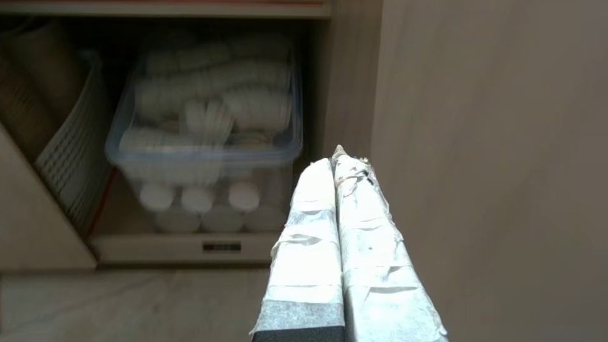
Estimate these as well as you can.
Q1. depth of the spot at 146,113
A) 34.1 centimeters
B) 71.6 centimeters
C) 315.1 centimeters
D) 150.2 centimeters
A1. B)

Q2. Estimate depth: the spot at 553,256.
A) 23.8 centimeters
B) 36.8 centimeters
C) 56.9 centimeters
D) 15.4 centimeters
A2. D)

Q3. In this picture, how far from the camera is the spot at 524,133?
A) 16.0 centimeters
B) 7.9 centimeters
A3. A)

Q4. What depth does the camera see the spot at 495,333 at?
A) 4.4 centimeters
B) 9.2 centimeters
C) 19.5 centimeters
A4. C)

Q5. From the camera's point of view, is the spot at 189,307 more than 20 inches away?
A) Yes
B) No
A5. A)

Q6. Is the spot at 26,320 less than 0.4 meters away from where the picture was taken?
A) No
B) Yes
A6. A)

